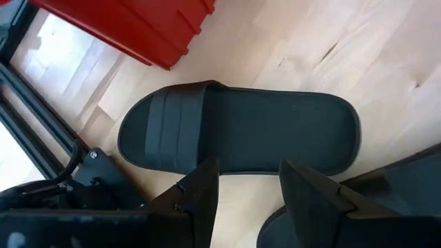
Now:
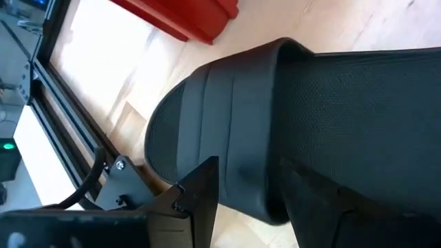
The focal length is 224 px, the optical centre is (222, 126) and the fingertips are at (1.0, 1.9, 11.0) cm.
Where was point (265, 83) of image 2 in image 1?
[199, 105]
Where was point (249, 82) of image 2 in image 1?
[191, 103]
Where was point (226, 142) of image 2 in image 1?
[176, 140]
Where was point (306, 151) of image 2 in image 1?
[223, 143]
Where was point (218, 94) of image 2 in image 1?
[173, 109]
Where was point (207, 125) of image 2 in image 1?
[166, 128]
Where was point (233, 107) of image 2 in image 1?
[181, 117]
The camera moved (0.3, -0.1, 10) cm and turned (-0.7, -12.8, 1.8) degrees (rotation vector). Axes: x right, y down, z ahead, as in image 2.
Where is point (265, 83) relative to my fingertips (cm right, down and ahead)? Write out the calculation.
Match in image 1: (199, 105)
Lens distortion: small
With the camera's turn undone = (199, 105) rotated by (0.7, 12.8, -1.8) degrees = (249, 102)
Parallax in y = 102 - 83 = 19 px
Pixels from centre = 102 - 126 = -24 px
Depth = (focal length · move down - pixels from centre · move ahead) / parallax = (224 · (-0.1) - (-24) · 10) / 19 = (-22.4 - (-240)) / 19 = 217.6 / 19 = 11.5 cm
Right of the camera = (x - centre x) · depth / focal length = (265 - 222) · 11.5 / 224 = 2.2 cm
Down from the camera = (y - centre y) · depth / focal length = (83 - 126) · 11.5 / 224 = -2.2 cm
From the fingertips = (right, down, depth) - fingertips = (2.2, -2.2, 11.5) - (1.0, 1.9, 11.0) = (1.2, -4.1, 0.5) cm
Would the fingertips close on that exact spot? no
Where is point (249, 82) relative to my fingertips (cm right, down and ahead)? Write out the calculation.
Match in image 1: (191, 103)
Lens distortion: small
With the camera's turn undone = (191, 103) rotated by (0.7, 12.8, -1.8) degrees = (241, 101)
Parallax in y = 101 - 82 = 19 px
Pixels from centre = 101 - 126 = -25 px
Depth = (focal length · move down - pixels from centre · move ahead) / parallax = (224 · (-0.1) - (-25) · 10) / 19 = (-22.4 - (-250)) / 19 = 227.6 / 19 = 12.0 cm
Right of the camera = (x - centre x) · depth / focal length = (249 - 222) · 12.0 / 224 = 1.4 cm
Down from the camera = (y - centre y) · depth / focal length = (82 - 126) · 12.0 / 224 = -2.4 cm
From the fingertips = (right, down, depth) - fingertips = (1.4, -2.4, 12.0) - (1.0, 1.9, 11.0) = (0.4, -4.3, 1.0) cm
Would the fingertips close on that exact spot? no
